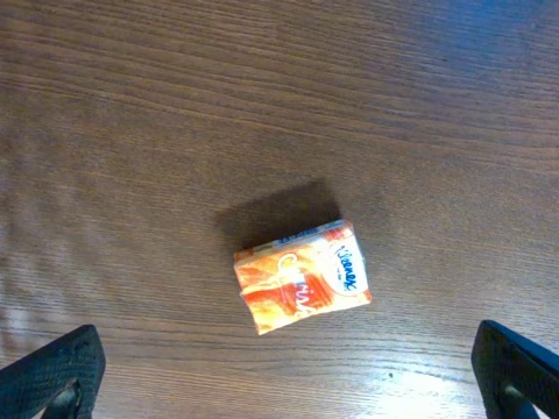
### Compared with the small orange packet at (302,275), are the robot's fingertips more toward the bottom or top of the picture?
The robot's fingertips are closer to the bottom edge than the small orange packet at (302,275).

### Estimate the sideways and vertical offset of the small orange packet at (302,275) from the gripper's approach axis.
It's 0.3 in to the right and 2.5 in down.

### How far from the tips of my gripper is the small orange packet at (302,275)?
Something like 5.2 in.

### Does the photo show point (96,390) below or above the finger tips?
Point (96,390) appears below the finger tips in the photo.

